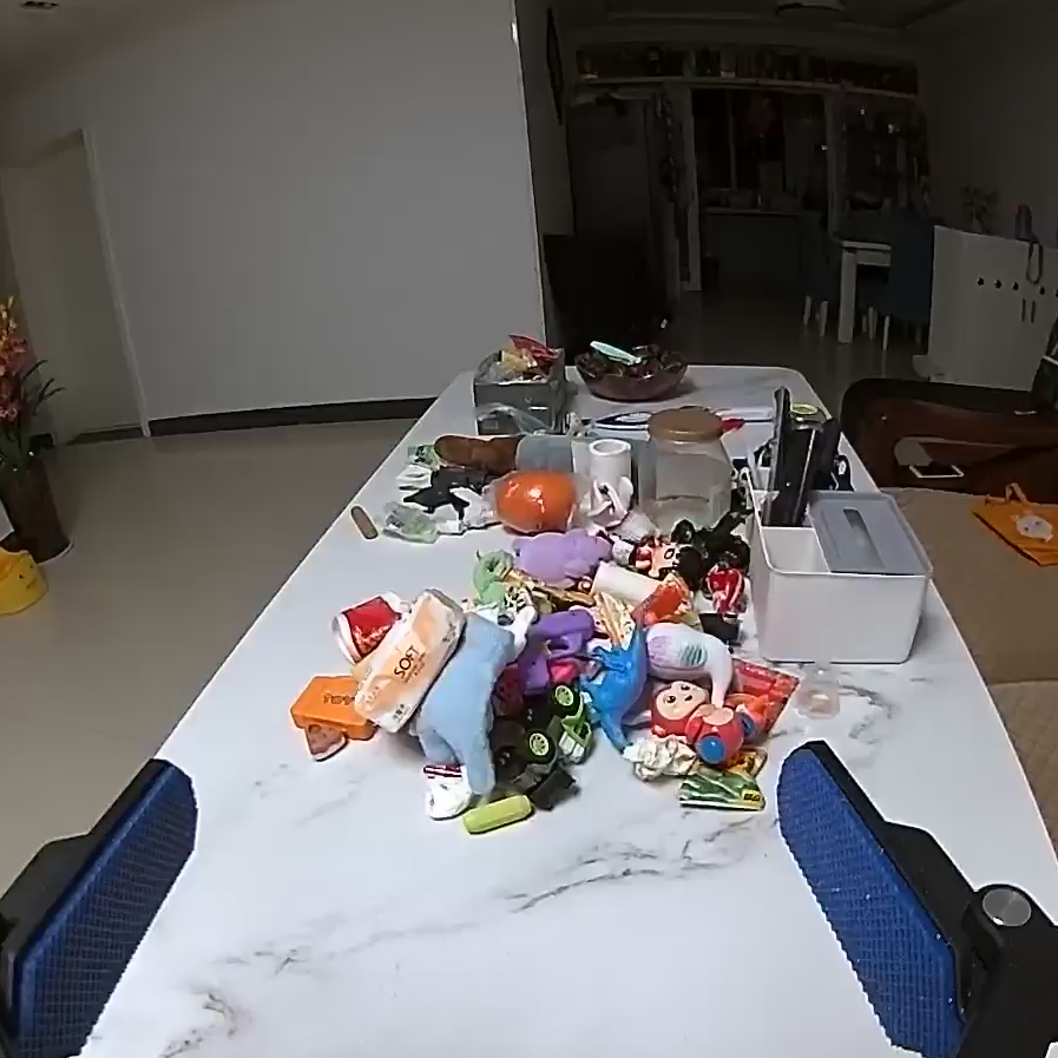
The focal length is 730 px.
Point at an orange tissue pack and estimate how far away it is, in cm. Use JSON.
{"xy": [408, 663], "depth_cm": 55.9}
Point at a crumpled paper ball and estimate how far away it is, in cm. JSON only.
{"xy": [658, 754], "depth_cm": 53.4}
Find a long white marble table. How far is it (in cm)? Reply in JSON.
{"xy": [481, 958], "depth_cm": 42.6}
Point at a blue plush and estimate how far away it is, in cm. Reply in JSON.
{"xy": [461, 704], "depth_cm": 53.8}
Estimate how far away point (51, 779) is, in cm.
157.4
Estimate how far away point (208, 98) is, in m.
2.930
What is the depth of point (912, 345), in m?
4.304
